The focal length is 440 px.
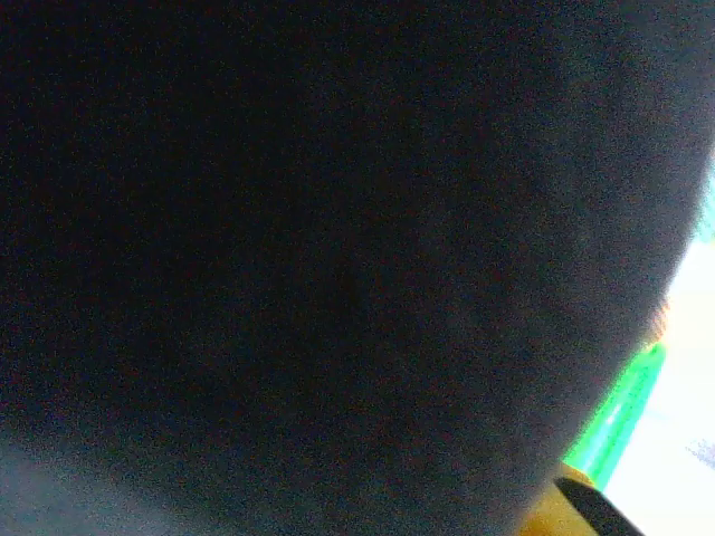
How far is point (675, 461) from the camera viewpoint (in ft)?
1.941

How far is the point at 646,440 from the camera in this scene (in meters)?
0.610

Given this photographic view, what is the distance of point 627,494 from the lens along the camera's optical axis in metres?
0.603

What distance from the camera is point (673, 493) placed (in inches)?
23.18

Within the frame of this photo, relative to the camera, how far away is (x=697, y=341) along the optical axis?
1.631 feet

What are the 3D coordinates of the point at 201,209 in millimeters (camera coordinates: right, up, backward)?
(-10, 4, -28)

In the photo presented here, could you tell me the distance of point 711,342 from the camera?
489 millimetres

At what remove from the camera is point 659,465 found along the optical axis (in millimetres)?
598

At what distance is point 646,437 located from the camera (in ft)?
2.003

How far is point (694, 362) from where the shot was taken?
0.515 meters
